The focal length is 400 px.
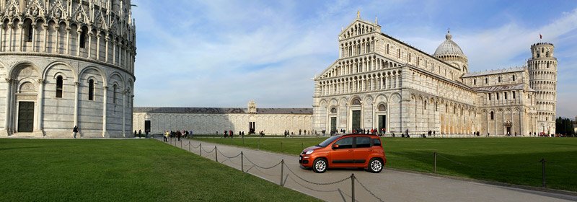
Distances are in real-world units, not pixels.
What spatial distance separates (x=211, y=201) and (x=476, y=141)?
43.7 m

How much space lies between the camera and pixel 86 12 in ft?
137

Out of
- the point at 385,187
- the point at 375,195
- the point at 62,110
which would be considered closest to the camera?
the point at 375,195

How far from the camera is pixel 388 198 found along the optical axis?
10.9m

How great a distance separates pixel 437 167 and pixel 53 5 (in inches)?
1536

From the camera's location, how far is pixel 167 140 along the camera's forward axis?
4909cm

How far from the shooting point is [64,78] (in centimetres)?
3997

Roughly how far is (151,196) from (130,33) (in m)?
44.1

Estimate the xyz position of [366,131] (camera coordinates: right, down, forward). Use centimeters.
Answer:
(1372, 543, 7119)

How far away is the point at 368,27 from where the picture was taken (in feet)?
235

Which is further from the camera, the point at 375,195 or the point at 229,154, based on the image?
the point at 229,154

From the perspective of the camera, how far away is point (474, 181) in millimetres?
14383

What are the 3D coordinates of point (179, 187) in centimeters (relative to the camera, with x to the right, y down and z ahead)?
(-316, 249, 1164)

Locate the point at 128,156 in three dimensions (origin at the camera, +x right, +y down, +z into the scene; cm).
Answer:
(-789, 272, 1986)

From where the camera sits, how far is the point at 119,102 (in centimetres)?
4584

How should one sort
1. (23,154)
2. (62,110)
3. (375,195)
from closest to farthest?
(375,195) < (23,154) < (62,110)

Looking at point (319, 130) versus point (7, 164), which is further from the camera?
point (319, 130)

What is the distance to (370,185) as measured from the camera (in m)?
13.3

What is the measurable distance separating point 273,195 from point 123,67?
134ft

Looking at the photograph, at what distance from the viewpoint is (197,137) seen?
6619cm

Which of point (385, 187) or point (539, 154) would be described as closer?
point (385, 187)

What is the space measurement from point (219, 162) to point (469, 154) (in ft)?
52.9

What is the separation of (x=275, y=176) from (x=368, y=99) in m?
57.6
